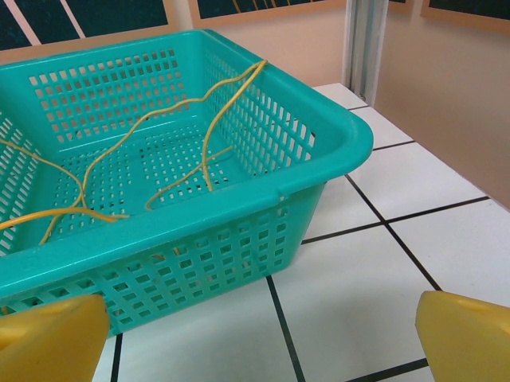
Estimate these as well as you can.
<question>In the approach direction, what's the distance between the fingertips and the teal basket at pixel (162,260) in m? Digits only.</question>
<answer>0.049</answer>
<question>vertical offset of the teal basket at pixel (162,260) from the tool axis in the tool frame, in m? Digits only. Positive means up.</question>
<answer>-0.020</answer>
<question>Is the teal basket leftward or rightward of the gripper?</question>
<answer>left</answer>
